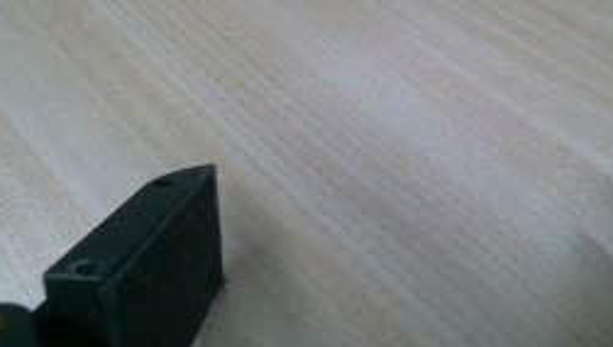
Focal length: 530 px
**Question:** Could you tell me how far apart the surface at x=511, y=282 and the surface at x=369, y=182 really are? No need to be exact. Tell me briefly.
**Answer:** About 0.03 metres, straight-line.

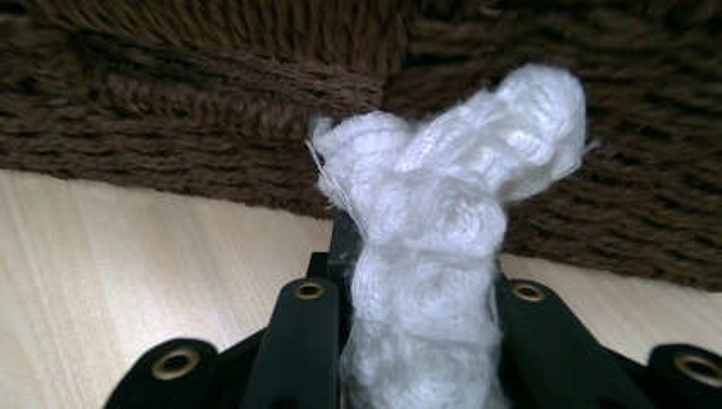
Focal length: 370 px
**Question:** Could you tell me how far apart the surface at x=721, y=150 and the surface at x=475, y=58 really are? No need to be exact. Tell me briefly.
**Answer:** About 0.07 metres, straight-line.

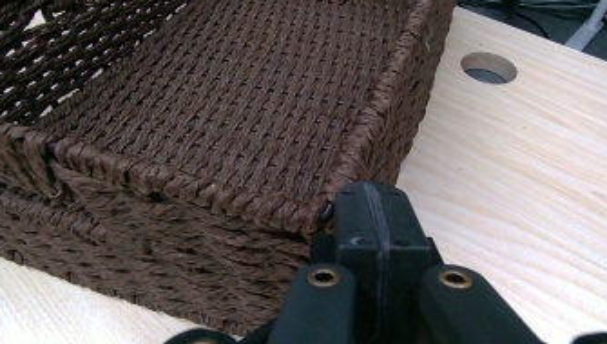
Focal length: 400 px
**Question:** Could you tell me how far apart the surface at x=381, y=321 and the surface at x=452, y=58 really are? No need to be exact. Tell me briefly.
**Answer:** About 0.33 metres, straight-line.

